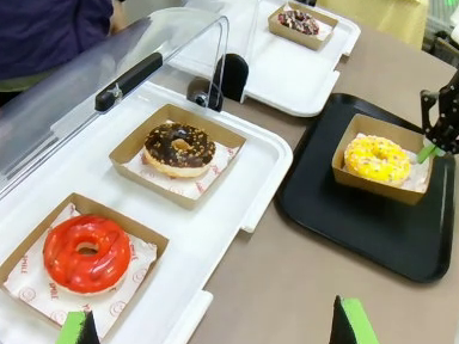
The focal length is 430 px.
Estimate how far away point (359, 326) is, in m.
0.11
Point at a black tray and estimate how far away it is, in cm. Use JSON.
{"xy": [405, 238], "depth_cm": 53.7}
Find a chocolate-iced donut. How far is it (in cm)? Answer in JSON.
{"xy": [179, 151], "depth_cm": 55.9}
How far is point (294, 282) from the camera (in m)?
0.48
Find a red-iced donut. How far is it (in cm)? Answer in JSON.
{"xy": [87, 250], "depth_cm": 44.5}
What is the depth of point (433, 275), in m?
0.50
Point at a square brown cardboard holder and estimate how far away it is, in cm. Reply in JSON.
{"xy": [363, 124], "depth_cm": 63.4}
